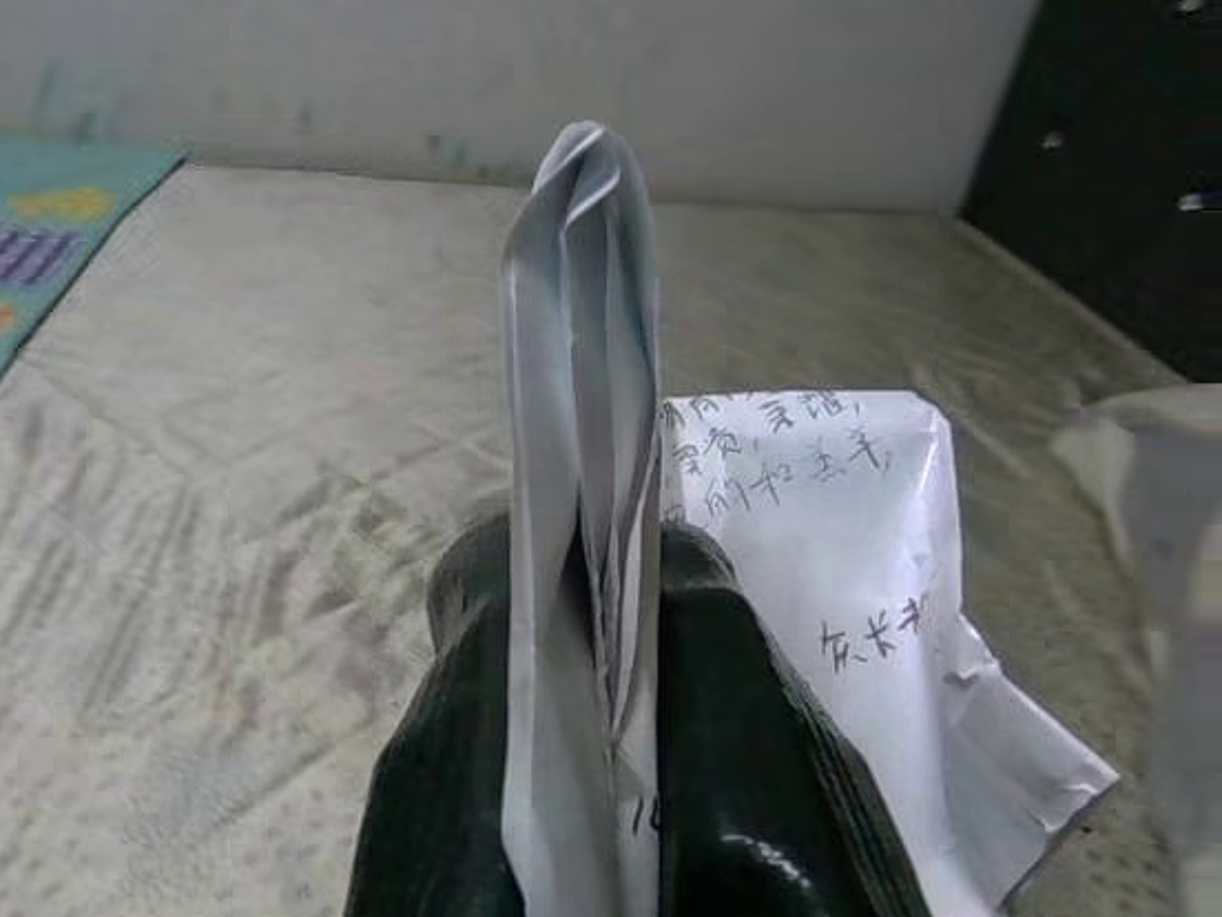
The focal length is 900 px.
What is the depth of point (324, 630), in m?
0.590
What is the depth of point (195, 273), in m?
1.004
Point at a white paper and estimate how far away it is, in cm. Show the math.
Position in the image: (826, 490)
Edge pixels: (755, 393), (1052, 844)
Apparent size = sqrt((1052 - 755)**2 + (844 - 393)**2) = 540 px
Physical size ~ 7.0 cm
Distance from the camera = focal length * physical size / apparent size = 900 * 7.0 / 540 = 11.7 cm
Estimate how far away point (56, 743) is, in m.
0.501
